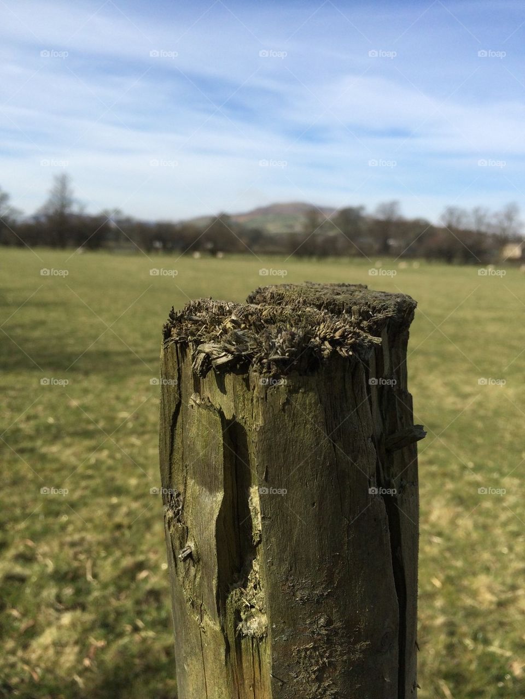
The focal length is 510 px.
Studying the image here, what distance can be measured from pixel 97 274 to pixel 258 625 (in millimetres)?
34012

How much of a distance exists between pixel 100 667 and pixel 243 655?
7.81ft

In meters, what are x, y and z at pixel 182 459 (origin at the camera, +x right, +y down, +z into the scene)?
(-0.27, 0.37, 1.70)

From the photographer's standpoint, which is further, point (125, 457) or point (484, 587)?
point (125, 457)

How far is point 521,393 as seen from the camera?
9.87 metres

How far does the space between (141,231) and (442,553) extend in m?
64.2

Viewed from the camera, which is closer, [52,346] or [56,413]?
[56,413]

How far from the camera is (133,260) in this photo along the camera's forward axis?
170 ft

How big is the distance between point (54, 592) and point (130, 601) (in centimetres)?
61

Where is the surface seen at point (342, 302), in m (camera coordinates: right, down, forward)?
(0.28, -0.16, 1.78)

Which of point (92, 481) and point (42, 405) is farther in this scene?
point (42, 405)

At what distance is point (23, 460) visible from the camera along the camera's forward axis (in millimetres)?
6105

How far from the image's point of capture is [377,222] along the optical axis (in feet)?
184

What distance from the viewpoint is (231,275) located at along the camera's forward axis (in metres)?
35.2

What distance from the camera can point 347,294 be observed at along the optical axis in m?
2.00

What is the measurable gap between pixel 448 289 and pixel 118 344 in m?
25.5

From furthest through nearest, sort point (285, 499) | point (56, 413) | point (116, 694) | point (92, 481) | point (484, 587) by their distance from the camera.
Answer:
1. point (56, 413)
2. point (92, 481)
3. point (484, 587)
4. point (116, 694)
5. point (285, 499)

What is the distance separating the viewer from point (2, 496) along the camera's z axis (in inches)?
210

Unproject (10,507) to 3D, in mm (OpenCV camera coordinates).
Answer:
(-2528, 1592, 5121)

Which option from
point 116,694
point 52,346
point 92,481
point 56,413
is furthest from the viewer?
point 52,346

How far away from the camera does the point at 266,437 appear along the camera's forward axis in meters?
1.43

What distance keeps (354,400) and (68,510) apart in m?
4.50

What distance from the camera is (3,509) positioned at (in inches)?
201
